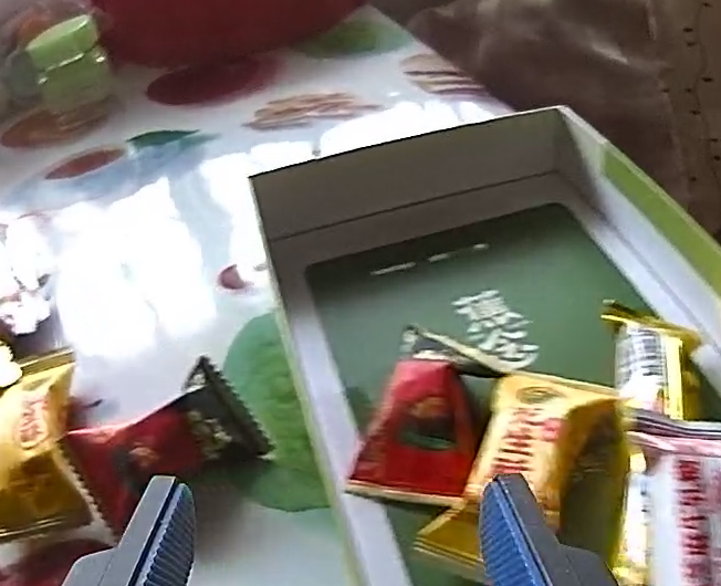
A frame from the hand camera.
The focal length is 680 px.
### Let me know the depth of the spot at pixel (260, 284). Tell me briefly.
The spot at pixel (260, 284) sits 28.1 centimetres from the camera.

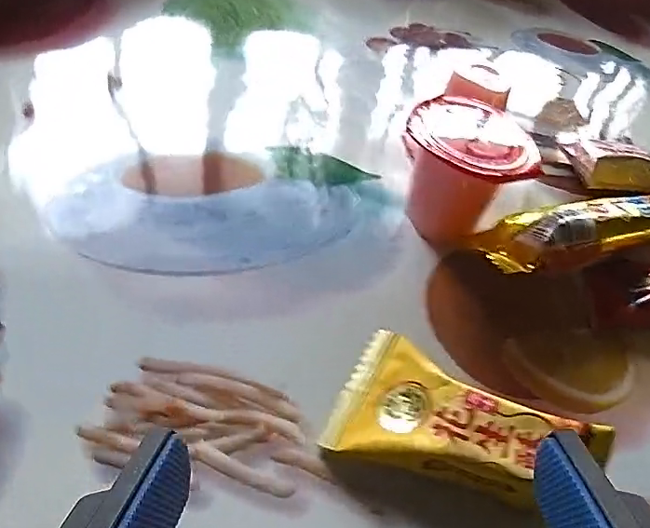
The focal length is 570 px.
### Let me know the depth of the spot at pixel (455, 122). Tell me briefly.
The spot at pixel (455, 122) sits 18.5 centimetres from the camera.

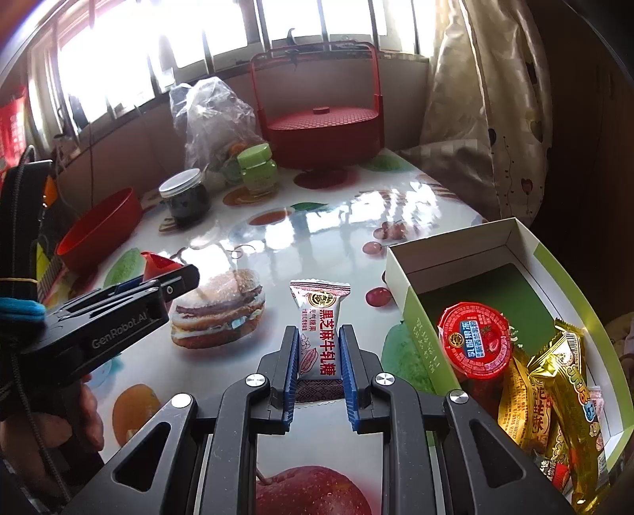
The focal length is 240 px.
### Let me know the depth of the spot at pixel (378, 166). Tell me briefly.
The spot at pixel (378, 166) sits 36.2 centimetres from the camera.

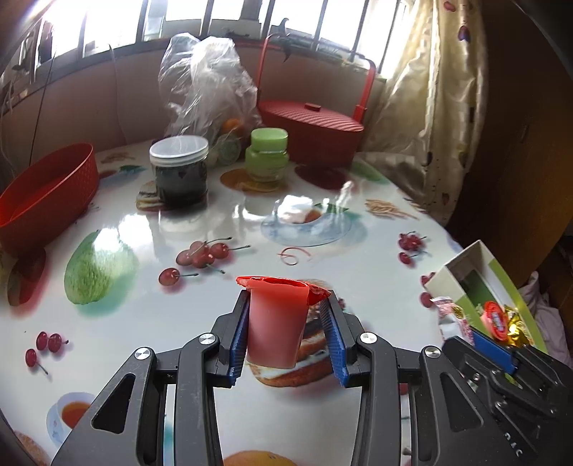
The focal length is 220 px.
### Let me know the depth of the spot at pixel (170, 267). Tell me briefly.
The spot at pixel (170, 267) sits 17.1 centimetres from the camera.

